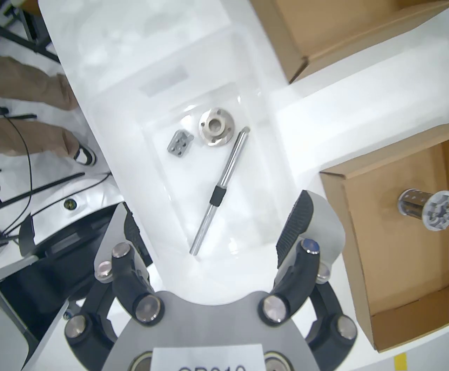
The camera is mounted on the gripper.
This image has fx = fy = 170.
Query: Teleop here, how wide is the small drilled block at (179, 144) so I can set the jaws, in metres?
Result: 0.029 m or so.
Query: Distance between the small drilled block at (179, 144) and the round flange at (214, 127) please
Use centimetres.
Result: Around 6.3 cm, point to point.
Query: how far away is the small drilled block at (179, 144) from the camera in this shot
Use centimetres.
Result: Approximately 27.5 cm.
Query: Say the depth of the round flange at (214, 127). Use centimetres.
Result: That's 26.7 cm.
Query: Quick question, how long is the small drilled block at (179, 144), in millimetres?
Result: About 45 mm, I think.
